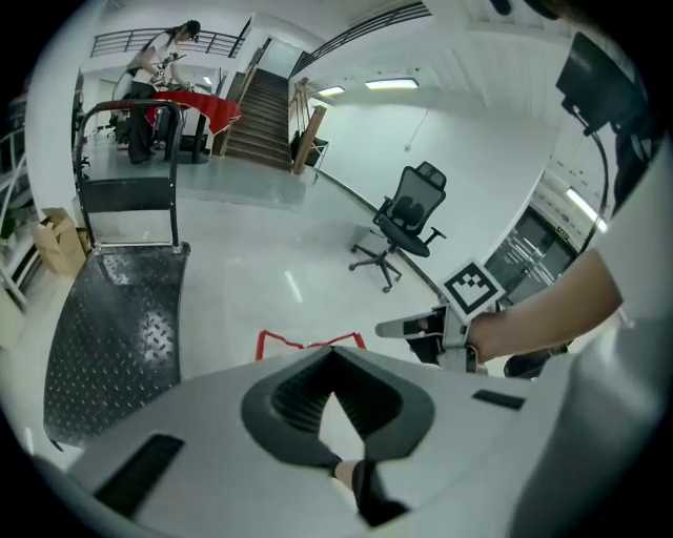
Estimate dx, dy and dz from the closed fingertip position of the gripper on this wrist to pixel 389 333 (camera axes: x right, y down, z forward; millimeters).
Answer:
(83, 51, 133)

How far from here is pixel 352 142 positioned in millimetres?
3131

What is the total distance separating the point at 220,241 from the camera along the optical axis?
101.8cm

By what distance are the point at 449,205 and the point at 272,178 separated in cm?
241.2

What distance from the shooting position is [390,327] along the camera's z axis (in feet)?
0.800

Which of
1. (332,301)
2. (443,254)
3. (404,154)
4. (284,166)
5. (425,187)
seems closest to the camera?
(332,301)

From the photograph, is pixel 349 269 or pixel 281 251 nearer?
pixel 281 251

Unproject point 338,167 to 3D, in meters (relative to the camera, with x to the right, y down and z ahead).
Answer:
(0.099, -2.581, 3.590)

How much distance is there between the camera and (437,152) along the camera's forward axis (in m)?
1.799

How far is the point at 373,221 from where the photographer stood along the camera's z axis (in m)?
1.413

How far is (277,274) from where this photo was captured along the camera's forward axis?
106.0cm

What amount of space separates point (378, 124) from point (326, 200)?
2.347 m

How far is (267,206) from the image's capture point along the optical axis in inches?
44.42

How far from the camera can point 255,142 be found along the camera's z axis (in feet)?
7.338

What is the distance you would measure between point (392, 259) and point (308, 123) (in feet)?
8.849

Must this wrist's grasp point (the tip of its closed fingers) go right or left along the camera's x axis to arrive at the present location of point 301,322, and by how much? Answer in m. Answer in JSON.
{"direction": "left", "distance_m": 0.198}

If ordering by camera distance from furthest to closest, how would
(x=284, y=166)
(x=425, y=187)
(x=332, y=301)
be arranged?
(x=284, y=166) > (x=425, y=187) > (x=332, y=301)

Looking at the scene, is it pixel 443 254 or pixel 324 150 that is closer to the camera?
pixel 443 254

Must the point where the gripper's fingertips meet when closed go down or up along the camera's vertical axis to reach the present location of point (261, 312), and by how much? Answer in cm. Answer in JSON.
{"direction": "down", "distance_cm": 18.1}

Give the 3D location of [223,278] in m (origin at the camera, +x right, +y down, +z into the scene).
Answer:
(-0.659, 0.054, 0.836)

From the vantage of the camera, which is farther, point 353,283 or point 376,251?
point 376,251

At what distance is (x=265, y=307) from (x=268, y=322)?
9.5 centimetres

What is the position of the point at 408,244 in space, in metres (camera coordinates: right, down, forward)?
(0.596, -0.207, 1.198)

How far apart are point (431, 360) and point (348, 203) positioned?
8.560ft

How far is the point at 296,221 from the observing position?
4.268ft

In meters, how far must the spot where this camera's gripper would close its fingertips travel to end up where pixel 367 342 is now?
0.975

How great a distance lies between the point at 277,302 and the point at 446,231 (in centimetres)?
221.6
